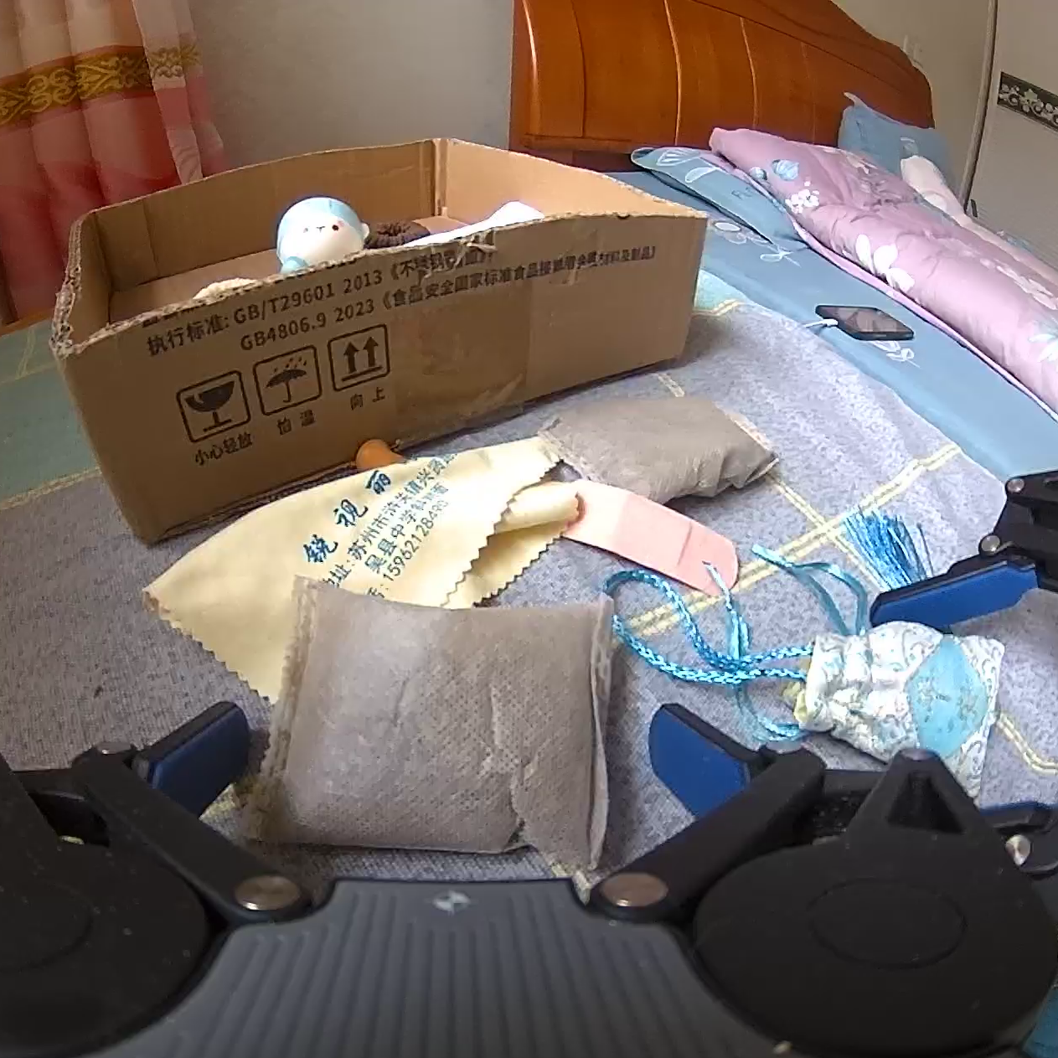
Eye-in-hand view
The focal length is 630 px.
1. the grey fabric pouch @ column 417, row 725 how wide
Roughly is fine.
7 cm
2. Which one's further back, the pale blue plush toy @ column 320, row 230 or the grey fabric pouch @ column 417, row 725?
the pale blue plush toy
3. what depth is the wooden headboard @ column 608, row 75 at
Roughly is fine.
91 cm
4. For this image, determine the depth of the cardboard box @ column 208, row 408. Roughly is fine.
17 cm
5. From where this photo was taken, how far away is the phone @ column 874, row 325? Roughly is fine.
61 cm
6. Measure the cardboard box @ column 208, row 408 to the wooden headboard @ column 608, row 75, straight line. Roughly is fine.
122 cm
